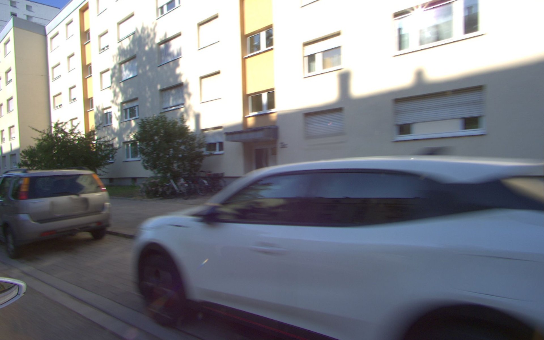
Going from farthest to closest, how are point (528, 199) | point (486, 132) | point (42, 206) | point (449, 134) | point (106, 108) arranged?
point (106, 108)
point (449, 134)
point (486, 132)
point (42, 206)
point (528, 199)

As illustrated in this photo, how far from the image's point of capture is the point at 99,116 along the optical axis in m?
22.6

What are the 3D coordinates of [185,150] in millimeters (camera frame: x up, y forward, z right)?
(1149, 13704, -4289)

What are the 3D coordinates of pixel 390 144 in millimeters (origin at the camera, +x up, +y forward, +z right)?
(1020, 9558, 4045)

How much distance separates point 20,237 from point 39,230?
0.28 meters

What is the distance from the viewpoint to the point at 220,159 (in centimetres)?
1449

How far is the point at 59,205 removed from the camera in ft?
17.1

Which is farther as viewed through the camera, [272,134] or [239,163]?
[239,163]

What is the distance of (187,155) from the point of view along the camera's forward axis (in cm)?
1597

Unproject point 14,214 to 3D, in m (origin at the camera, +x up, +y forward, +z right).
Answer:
(-0.66, 4.88, -4.53)

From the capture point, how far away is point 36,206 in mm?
4943

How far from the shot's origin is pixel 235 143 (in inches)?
543

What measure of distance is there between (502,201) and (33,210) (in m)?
6.46

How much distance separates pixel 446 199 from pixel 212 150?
13397mm

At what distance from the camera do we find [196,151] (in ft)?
44.7

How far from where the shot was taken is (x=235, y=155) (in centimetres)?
1382

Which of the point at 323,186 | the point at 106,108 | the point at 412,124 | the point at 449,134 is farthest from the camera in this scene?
the point at 106,108

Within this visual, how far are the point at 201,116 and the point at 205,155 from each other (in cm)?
229

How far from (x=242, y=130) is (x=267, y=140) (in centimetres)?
133

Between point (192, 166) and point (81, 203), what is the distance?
8.84 m

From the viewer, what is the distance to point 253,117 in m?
13.5
